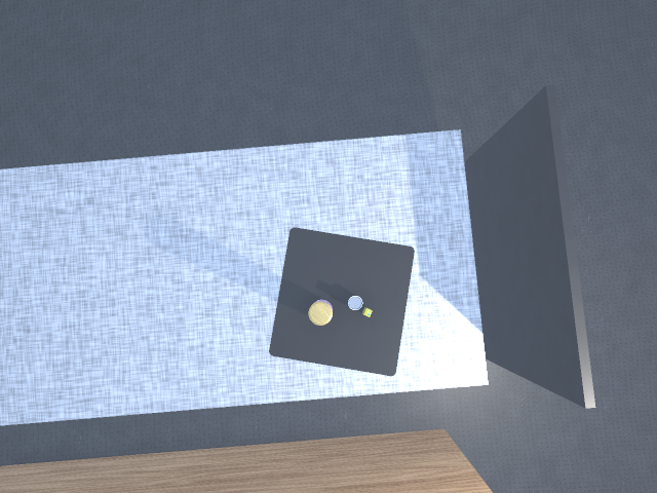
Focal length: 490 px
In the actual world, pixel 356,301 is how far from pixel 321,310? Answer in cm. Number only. 15.3
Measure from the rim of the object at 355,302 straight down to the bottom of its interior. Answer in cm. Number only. 2.0
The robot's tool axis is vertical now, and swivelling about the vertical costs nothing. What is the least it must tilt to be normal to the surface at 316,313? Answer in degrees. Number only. 1
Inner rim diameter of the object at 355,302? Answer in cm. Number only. 3.3
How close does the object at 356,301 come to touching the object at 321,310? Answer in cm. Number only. 4.0
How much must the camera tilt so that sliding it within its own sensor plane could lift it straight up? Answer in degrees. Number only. 86
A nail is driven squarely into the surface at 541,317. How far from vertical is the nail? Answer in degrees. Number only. 90
